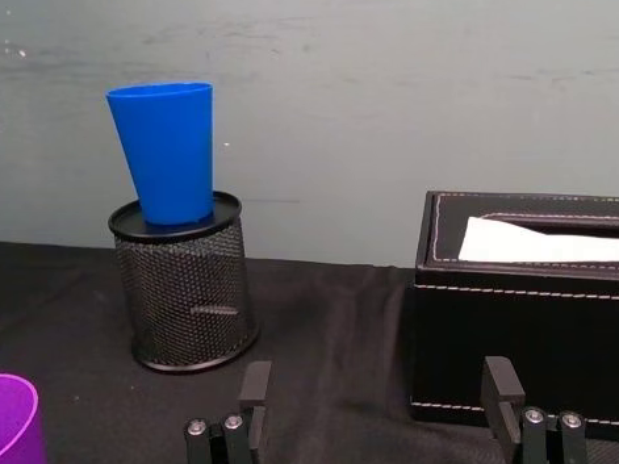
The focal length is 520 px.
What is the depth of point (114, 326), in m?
0.39
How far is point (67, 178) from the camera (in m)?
0.86
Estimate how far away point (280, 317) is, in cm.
39.1
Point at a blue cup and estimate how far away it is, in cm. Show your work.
Position in the image: (164, 120)
Edges: (125, 153), (212, 153)
Apparent size = 212 − 125 = 87 px
Physical size ≈ 5.0 cm
Depth = focal length × physical size ÷ apparent size = 520 × 5.0 ÷ 87 = 29.9 cm
